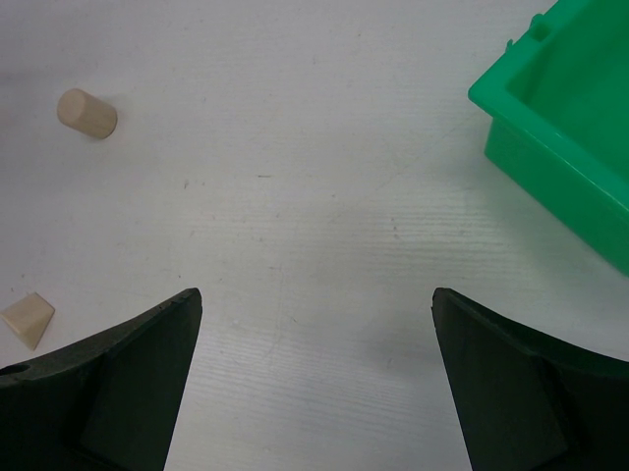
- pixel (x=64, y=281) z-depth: 30.0 centimeters.
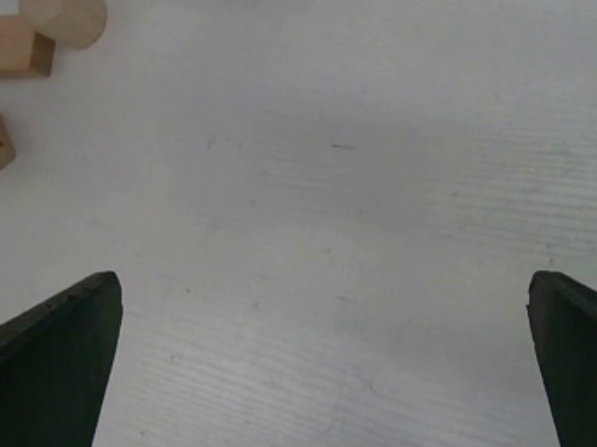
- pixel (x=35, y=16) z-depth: 32.5 centimeters.
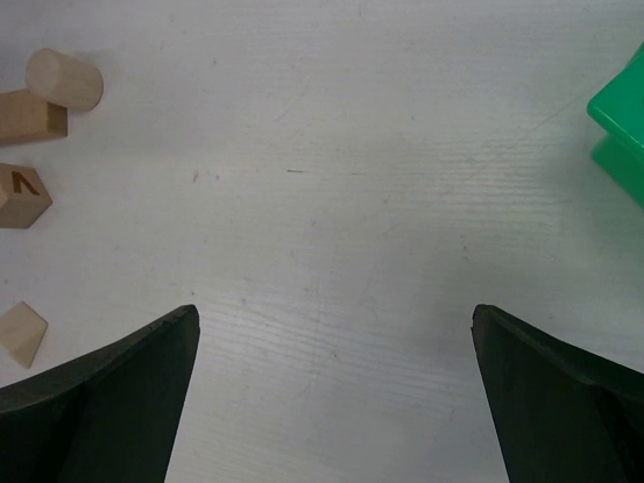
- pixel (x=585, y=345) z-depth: 19.2 centimeters.
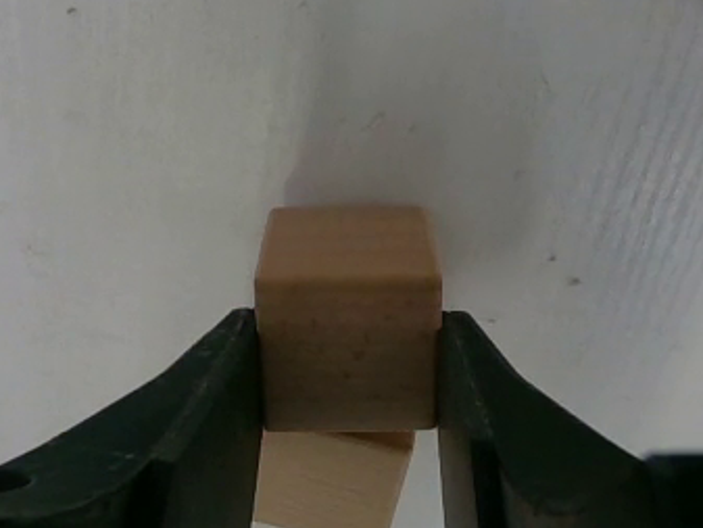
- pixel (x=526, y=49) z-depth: 13.8 centimeters.
